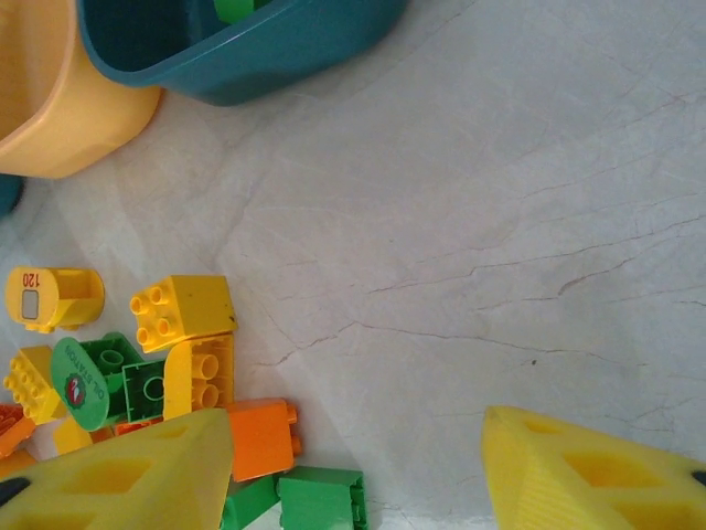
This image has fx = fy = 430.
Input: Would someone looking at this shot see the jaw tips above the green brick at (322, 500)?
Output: yes
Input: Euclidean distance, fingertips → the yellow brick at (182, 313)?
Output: 14.4 cm
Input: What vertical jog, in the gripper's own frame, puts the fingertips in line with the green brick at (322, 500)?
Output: 11.0 cm down
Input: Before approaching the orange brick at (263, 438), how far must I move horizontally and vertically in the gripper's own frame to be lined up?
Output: 4.2 cm left, 9.0 cm down
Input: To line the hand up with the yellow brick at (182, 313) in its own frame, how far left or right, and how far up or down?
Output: 8.3 cm left, 4.1 cm down
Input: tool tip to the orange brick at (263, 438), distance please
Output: 12.7 cm
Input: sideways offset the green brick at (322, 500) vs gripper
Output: 1.3 cm left
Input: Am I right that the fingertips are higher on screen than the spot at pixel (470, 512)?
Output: yes
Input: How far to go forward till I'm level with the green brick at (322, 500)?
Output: 6.1 cm
